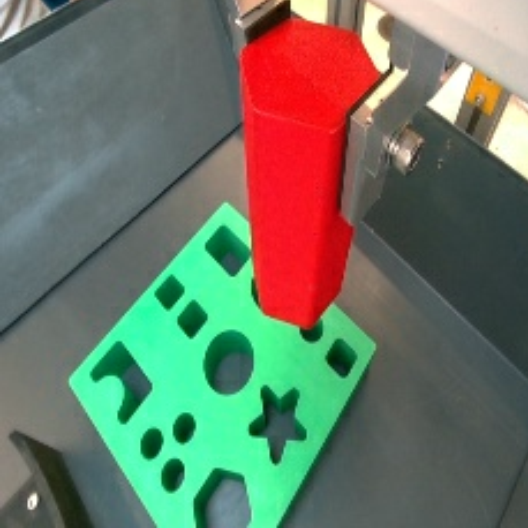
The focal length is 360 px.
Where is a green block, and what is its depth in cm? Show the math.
Pixel: (185, 390)
Endpoints: (130, 309), (309, 467)
Span in pixels = √((309 − 130)² + (467 − 309)²) = 239 px
Actual span ≈ 23.0 cm
Depth = focal length × actual span ÷ span in pixels = 360 × 23.0 ÷ 239 = 34.6 cm
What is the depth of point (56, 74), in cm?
46.3
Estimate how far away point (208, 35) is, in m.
0.559
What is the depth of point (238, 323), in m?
0.391
